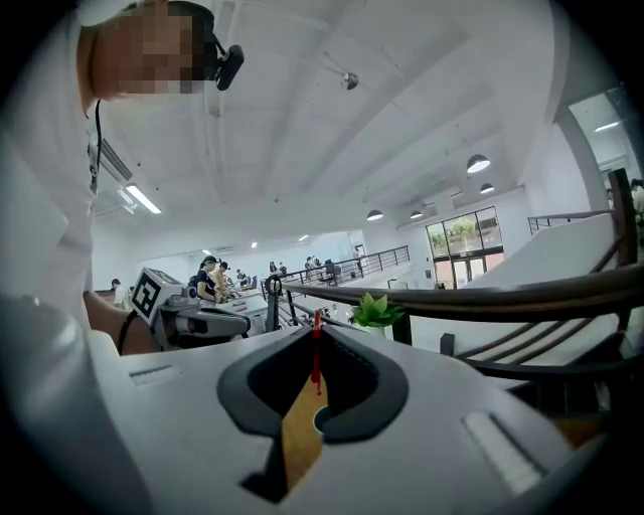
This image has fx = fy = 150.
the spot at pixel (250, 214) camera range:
426.5 centimetres
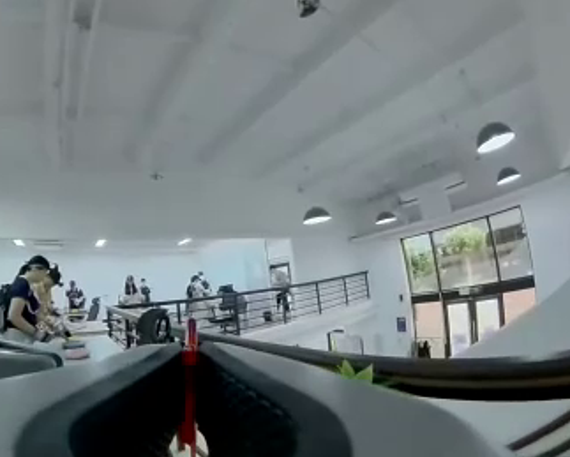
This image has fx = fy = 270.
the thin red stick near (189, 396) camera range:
9.2 centimetres
